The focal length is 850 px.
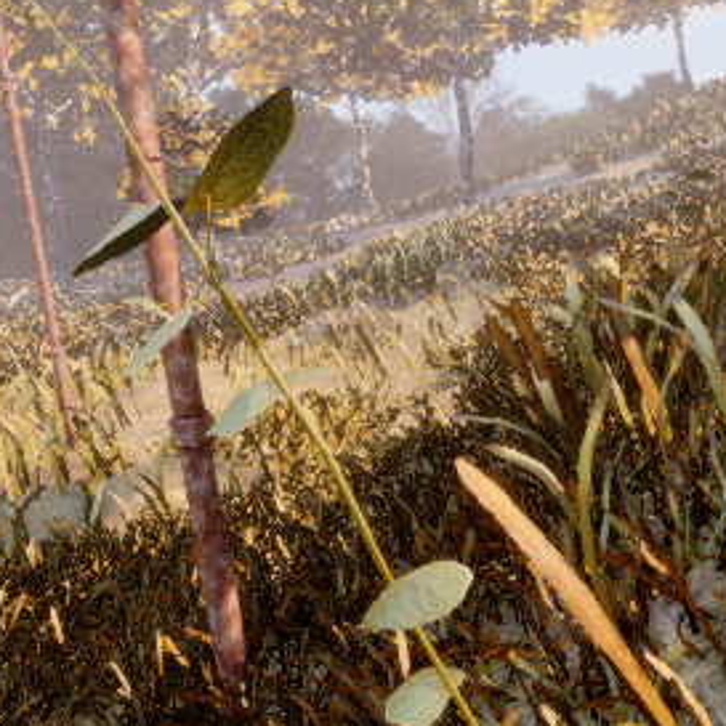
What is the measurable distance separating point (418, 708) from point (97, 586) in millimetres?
5898

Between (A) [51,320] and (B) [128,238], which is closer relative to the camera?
(B) [128,238]

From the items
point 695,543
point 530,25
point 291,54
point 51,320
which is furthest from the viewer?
point 291,54

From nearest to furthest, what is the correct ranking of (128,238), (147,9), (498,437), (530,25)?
1. (128,238)
2. (498,437)
3. (530,25)
4. (147,9)

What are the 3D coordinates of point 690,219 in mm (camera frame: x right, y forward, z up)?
(6964, 17200, 3069)

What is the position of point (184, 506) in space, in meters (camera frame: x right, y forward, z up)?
(-2.00, 10.27, -1.63)

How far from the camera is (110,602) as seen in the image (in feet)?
23.3

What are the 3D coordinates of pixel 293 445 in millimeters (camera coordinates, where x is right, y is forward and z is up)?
(-892, 12118, -1111)

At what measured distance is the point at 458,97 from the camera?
43.6 meters

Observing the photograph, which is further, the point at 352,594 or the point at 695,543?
the point at 352,594

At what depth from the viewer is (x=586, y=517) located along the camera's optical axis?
2148mm

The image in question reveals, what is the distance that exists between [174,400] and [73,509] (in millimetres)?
7023

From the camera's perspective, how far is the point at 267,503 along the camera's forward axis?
9196 mm

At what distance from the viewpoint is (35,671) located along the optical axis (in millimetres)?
5954

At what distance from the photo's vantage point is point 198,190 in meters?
1.48

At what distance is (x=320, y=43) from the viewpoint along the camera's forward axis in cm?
4586

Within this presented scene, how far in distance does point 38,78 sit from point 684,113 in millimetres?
43082

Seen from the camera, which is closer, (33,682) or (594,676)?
(594,676)

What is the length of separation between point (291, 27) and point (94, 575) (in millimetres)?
49161

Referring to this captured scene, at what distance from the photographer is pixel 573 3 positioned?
37.1 meters

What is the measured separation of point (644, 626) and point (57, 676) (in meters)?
4.48

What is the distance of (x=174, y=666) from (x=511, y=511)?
402 cm

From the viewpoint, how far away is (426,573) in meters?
1.88
